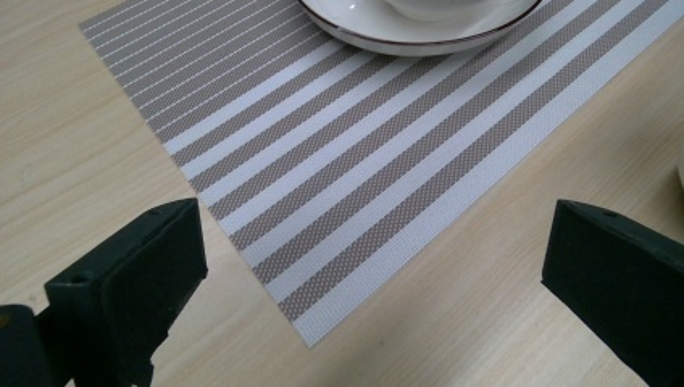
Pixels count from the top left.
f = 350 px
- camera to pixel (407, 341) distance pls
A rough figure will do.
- about 16 cm
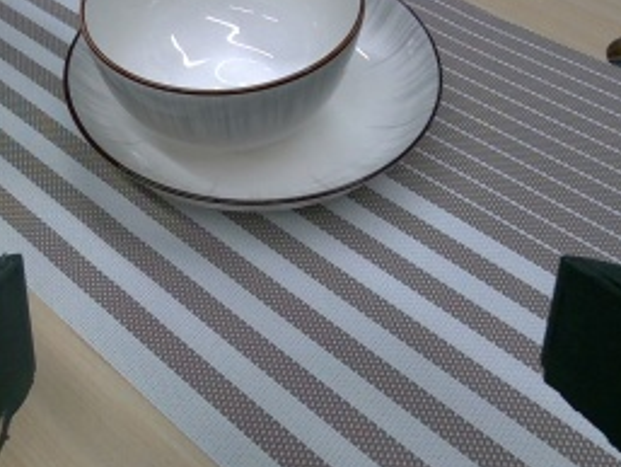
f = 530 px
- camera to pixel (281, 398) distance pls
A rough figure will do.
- about 20 cm
